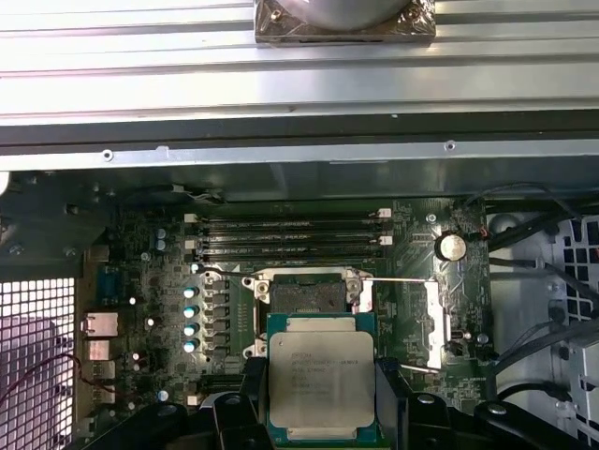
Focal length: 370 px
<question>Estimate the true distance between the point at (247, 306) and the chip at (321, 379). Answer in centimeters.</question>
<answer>14.8</answer>
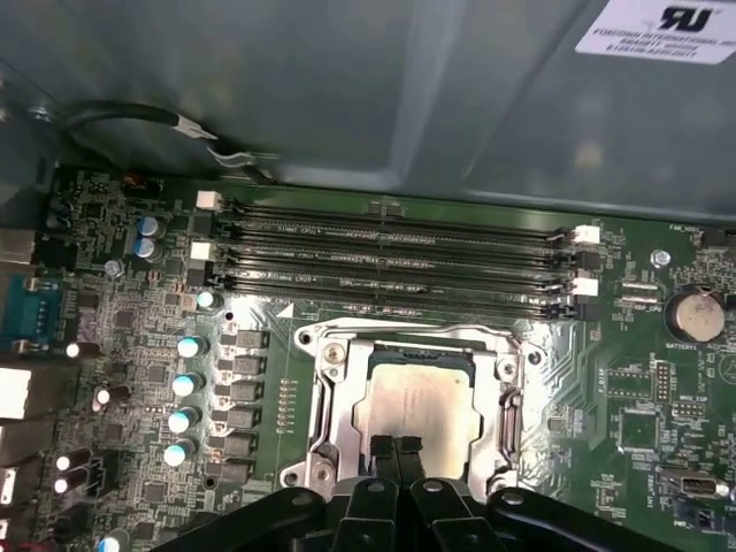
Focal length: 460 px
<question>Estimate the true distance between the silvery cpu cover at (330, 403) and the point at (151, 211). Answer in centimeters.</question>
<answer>10.9</answer>
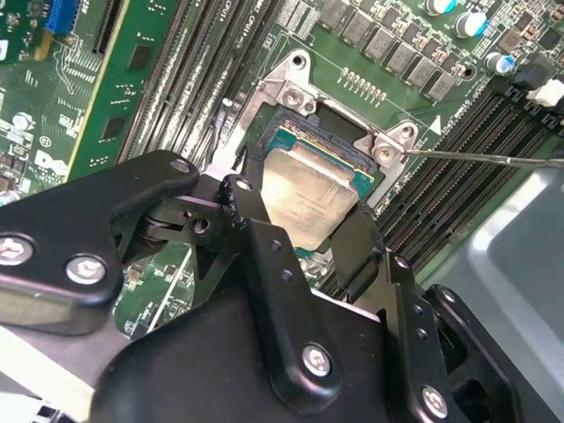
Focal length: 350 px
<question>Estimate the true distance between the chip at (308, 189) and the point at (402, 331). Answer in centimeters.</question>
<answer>7.2</answer>
